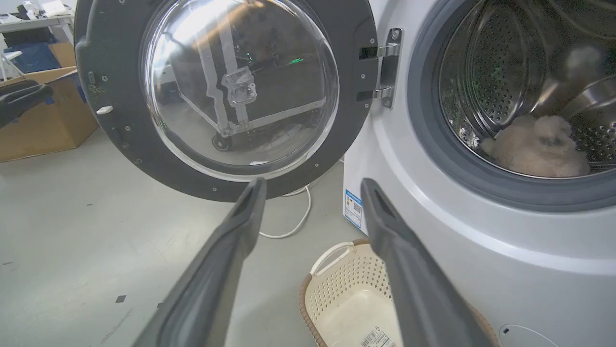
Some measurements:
The spot at pixel <56, 287> appears at a camera distance of 61.6 cm.
The spot at pixel <509, 177> appears at a camera distance of 37.4 cm.
The spot at pixel <291, 36> appears at a camera distance of 30.4 cm.
